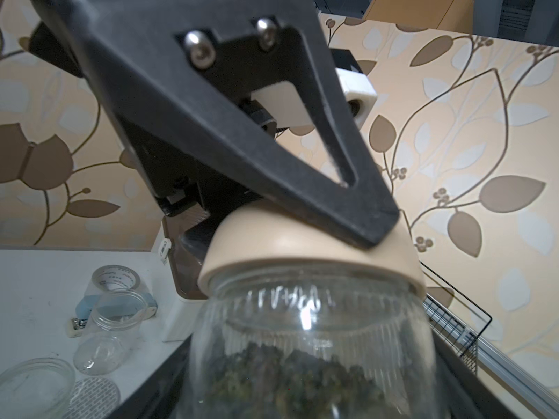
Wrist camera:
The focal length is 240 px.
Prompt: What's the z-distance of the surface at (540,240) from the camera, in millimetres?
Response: 364

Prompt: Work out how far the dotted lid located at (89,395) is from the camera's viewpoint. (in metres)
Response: 0.457

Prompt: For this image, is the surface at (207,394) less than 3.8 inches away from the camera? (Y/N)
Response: Y

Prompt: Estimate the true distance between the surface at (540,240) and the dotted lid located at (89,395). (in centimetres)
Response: 83.2

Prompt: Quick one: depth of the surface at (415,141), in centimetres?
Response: 53.2

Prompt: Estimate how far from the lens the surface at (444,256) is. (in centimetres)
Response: 45.4

